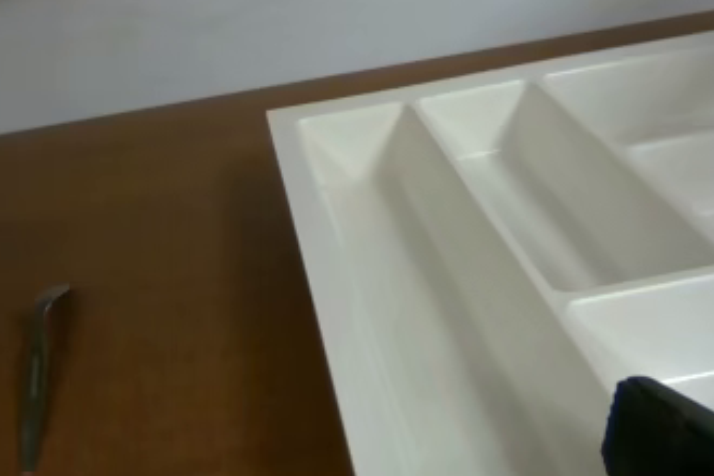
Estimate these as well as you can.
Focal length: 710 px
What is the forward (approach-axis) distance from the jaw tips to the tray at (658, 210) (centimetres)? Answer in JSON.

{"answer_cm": 21}

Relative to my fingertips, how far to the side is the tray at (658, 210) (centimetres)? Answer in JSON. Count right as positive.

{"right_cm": 18}

